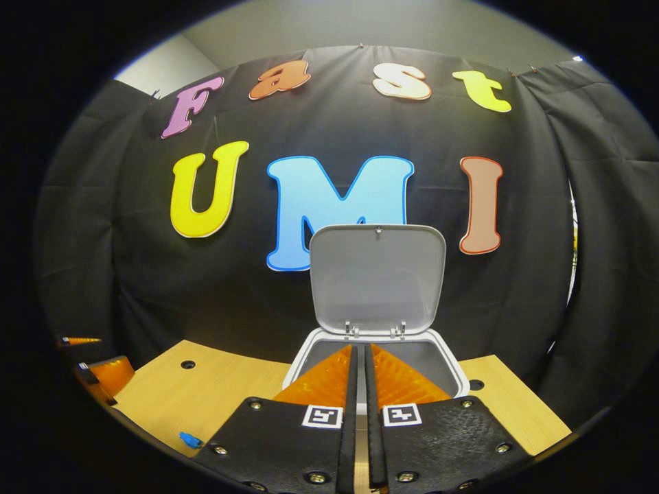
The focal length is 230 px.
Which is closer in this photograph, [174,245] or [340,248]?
[340,248]

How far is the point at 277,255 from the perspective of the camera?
1.659 ft

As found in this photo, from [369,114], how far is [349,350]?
0.62m

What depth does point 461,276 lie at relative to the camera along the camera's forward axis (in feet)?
1.63

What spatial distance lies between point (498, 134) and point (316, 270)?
0.70m

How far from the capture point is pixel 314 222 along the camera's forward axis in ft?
1.60

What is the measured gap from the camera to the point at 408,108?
485 millimetres

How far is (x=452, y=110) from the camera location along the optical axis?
46.7 centimetres

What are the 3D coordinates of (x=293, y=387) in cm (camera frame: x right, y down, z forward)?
(-2.0, 7.6, 8.5)

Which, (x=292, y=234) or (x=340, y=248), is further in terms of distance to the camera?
(x=292, y=234)

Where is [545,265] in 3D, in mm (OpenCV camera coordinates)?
(622, 57, 402)

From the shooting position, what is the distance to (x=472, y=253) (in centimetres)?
48.3

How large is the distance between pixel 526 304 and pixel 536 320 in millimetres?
81

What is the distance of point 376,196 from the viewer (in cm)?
48.0

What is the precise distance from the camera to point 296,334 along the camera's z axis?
1.823 ft

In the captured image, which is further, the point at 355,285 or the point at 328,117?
the point at 328,117

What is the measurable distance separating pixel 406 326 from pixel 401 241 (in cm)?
16.0

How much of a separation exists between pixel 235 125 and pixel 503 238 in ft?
2.90

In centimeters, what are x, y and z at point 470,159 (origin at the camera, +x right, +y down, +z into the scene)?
(36.8, -27.5, 45.6)

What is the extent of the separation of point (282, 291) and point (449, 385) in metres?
0.44

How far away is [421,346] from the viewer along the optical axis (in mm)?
304
